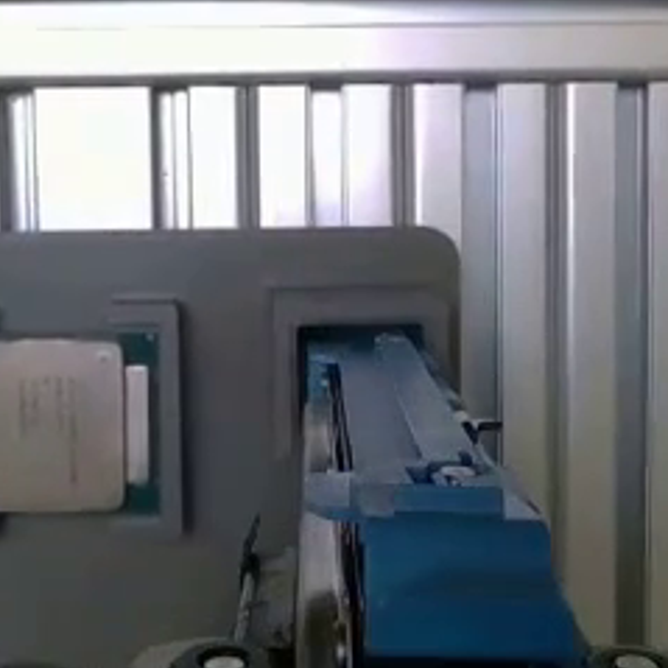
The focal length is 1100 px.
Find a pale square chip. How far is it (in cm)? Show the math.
Location: (46, 398)
Opposite edges: (46, 339), (46, 510)
Span in the image = 510 - 339 = 171 px
Real span ≈ 4.2 cm
Distance from the camera = focal length * real span / span in the image = 1100 * 4.2 / 171 = 27.0 cm
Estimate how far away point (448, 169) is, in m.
0.285
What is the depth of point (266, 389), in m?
0.277
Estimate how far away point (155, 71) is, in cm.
28.0
